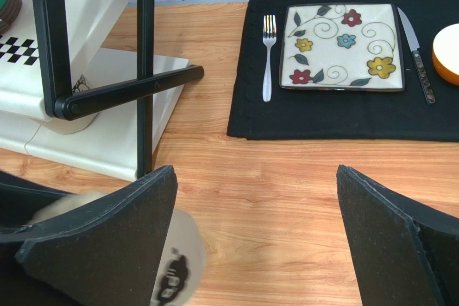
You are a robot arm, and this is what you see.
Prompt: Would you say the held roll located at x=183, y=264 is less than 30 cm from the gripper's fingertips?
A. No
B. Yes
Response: B

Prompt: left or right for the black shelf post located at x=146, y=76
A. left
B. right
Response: A

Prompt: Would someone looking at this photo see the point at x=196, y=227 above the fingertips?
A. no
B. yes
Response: A

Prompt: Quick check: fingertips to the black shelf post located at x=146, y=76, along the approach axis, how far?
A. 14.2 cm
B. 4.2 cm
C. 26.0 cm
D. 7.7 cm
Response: C

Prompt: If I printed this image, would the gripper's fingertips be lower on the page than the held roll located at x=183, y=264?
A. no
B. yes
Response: A

